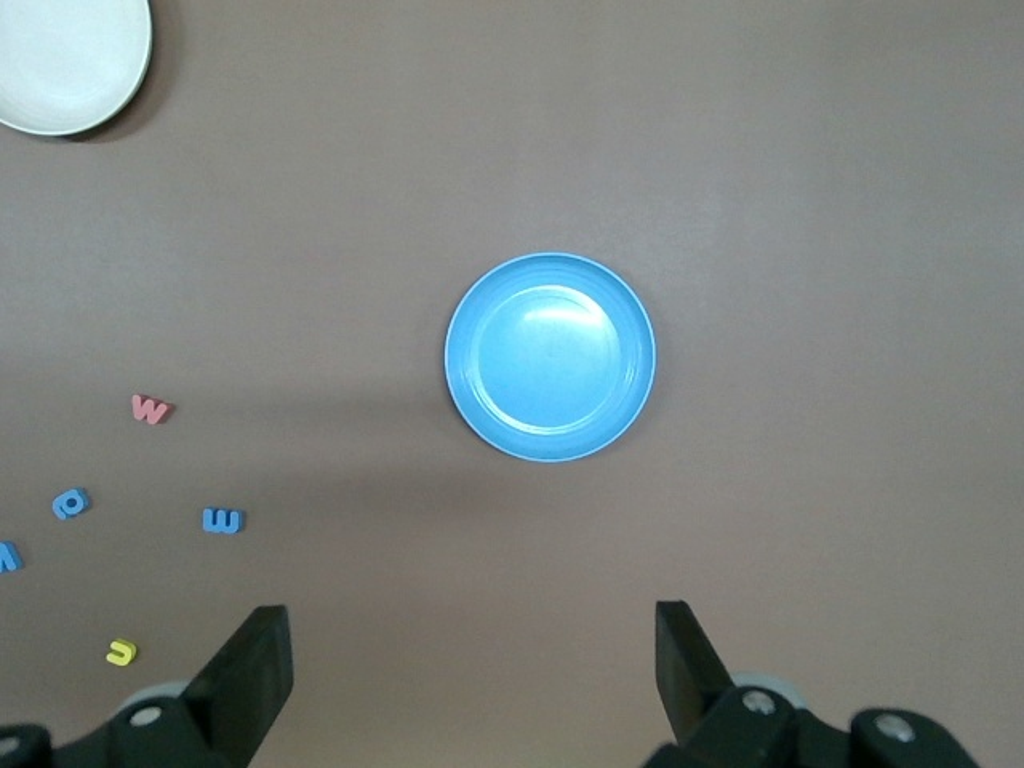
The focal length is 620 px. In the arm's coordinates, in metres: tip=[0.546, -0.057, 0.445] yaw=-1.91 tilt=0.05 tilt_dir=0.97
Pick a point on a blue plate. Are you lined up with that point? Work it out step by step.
Blue plate: pixel (549, 348)
Where the gripper would land: (521, 400)
Offset right in the picture ≈ 0.029 m
Offset up in the picture ≈ 0.051 m
Picture right, in the arm's axes = (cos(yaw), sin(yaw)) = (cos(-1.91), sin(-1.91)) = (-0.333, -0.943)
Picture up, in the arm's axes = (-sin(yaw), cos(yaw)) = (0.943, -0.333)
Move = offset right * picture right + offset up * picture up = 0.029 * (-0.333, -0.943) + 0.051 * (0.943, -0.333) = (0.038, -0.044) m
Goal = tip + move = (0.546, -0.057) + (0.038, -0.044) = (0.584, -0.101) m
Length of the move = sqrt(0.038^2 + (-0.044)^2) = 0.058 m
Lined up (within 0.02 m)? 0.058 >= 0.02, so no
